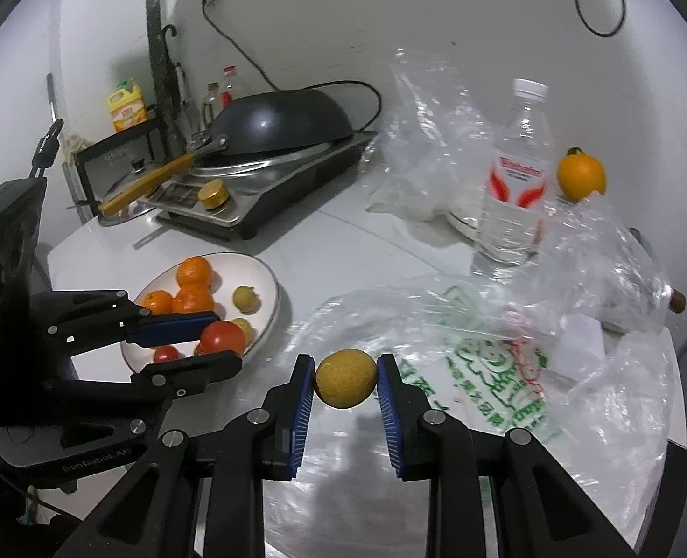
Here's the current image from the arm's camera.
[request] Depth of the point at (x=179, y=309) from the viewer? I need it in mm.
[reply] The point at (x=179, y=309) is at a depth of 238mm.
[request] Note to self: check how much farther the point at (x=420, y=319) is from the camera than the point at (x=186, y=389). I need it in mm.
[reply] The depth gap between the point at (x=186, y=389) and the farther point at (x=420, y=319) is 127mm.
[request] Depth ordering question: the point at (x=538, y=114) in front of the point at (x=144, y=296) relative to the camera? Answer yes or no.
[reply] Yes.
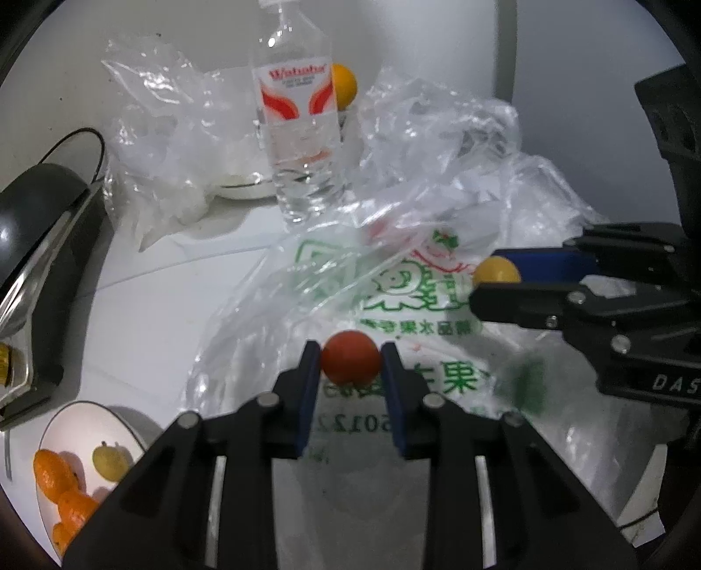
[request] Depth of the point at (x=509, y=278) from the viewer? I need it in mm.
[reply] The point at (x=509, y=278) is at a depth of 107mm.
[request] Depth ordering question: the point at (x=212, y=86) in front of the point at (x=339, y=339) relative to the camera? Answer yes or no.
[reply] No.
